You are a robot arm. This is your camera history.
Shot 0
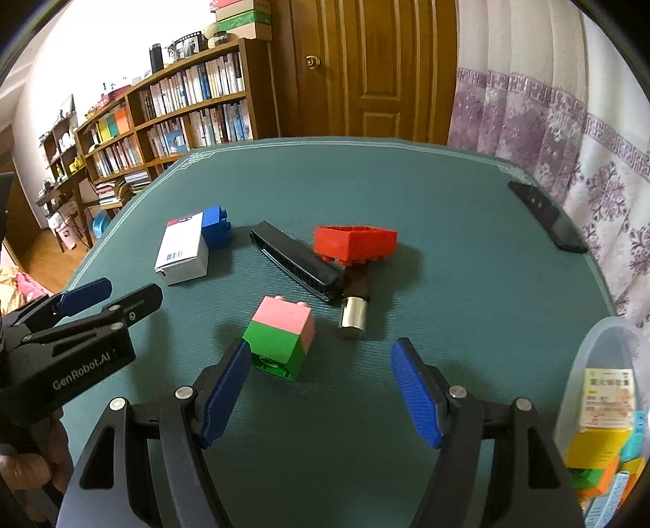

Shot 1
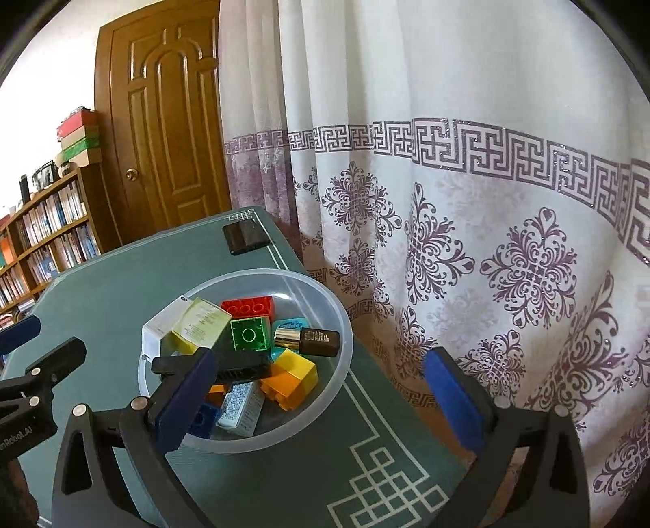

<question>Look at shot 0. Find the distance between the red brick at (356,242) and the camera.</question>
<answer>about 162 millimetres</answer>
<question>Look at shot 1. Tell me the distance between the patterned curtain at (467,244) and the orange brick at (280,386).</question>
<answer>about 221 millimetres</answer>
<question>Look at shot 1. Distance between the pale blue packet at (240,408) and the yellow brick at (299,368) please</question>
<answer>about 61 millimetres</answer>
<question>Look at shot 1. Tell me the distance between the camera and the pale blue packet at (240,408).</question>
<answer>about 174 millimetres</answer>
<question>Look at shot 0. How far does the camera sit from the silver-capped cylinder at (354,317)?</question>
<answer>about 159 millimetres</answer>
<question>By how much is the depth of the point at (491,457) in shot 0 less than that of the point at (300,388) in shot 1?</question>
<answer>97 millimetres</answer>
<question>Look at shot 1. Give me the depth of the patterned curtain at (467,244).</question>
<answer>about 220 millimetres</answer>
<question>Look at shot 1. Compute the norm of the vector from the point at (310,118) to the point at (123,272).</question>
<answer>about 577 millimetres</answer>
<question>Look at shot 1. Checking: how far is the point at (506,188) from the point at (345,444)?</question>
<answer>about 267 millimetres</answer>
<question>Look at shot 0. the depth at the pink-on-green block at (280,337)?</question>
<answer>about 137 millimetres</answer>
